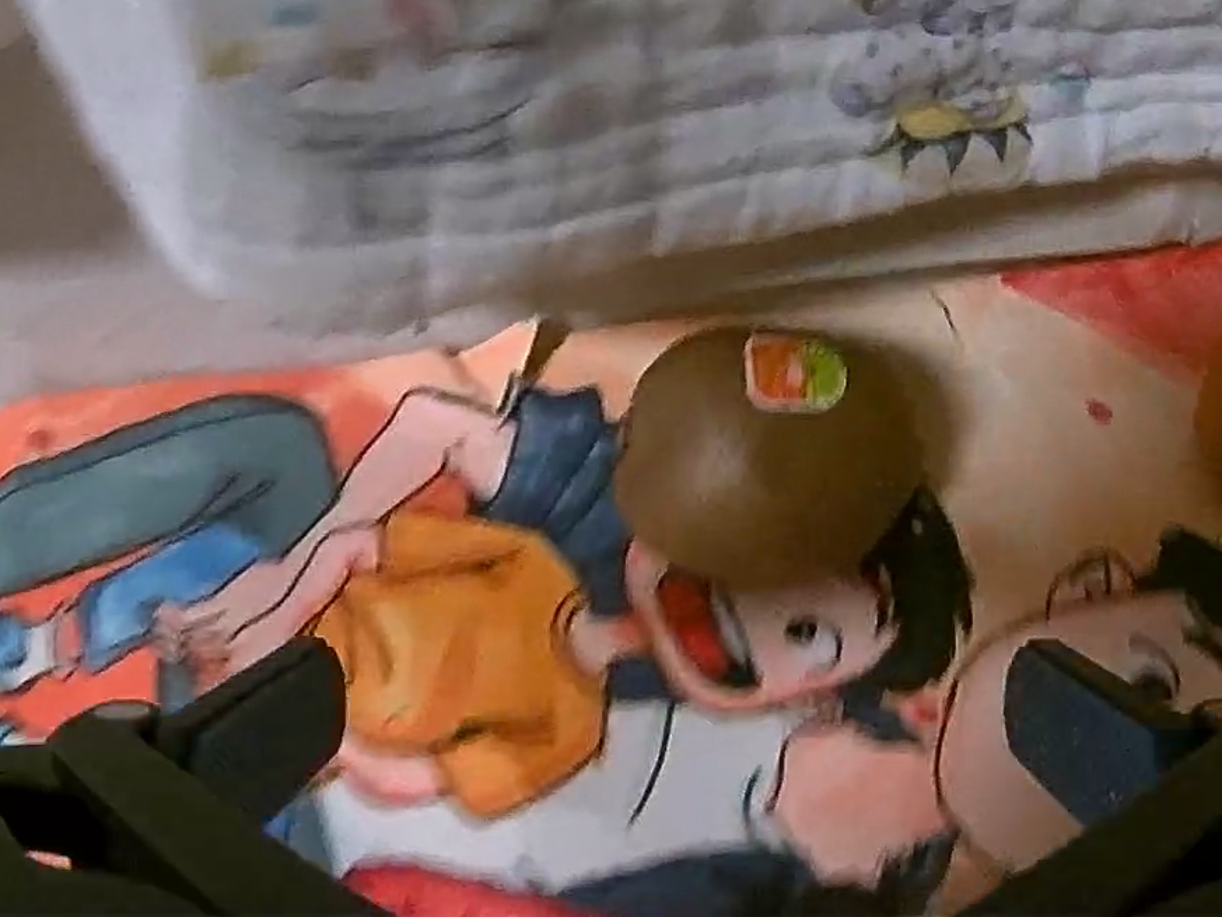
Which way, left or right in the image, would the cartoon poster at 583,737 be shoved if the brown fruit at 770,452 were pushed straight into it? left
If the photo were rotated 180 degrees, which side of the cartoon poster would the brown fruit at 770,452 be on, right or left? left
